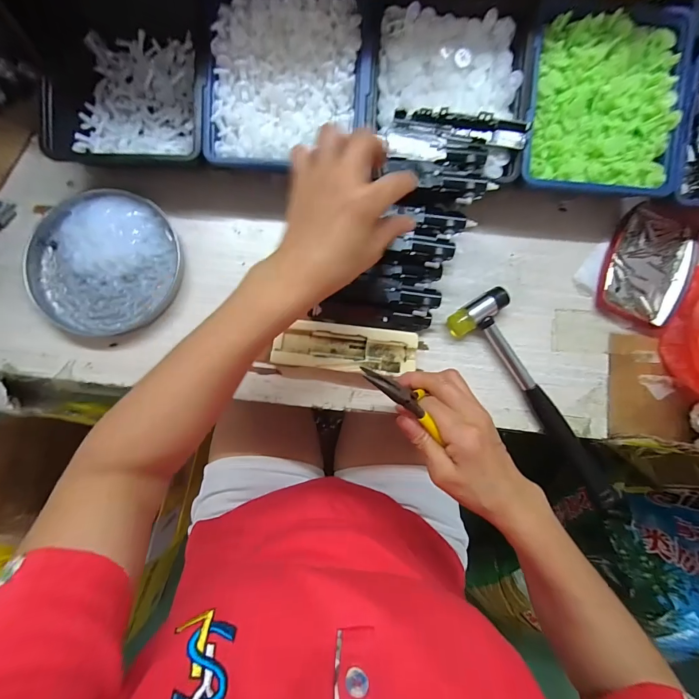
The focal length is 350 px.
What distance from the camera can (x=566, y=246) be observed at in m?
0.369

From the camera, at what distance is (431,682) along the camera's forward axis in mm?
195

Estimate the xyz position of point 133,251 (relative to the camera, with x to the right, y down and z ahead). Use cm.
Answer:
(-21.6, -9.8, 34.9)

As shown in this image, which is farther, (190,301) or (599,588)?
(190,301)

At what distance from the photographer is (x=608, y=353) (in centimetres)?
36.2

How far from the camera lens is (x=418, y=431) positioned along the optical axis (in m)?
0.269

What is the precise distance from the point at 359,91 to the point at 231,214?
0.170m

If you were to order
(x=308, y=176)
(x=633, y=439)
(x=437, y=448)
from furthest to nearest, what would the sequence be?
(x=633, y=439)
(x=437, y=448)
(x=308, y=176)

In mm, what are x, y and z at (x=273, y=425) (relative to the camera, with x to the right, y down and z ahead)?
(-114, 113, 519)

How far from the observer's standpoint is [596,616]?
0.863 feet

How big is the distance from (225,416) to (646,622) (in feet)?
2.483

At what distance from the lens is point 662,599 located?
1.807ft

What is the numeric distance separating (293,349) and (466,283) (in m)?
0.193

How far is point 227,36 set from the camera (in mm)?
310

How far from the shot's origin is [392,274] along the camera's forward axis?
0.326 meters

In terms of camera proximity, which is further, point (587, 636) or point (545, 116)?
point (545, 116)

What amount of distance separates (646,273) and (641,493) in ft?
1.664

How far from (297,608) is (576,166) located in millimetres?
427

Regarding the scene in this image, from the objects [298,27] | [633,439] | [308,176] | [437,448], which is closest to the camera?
[308,176]

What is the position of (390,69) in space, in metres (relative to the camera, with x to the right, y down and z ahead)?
(0.039, -0.262, 0.326)

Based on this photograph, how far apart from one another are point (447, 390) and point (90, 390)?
1.132ft

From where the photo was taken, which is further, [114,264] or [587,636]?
[114,264]

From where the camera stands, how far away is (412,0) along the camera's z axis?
1.034ft
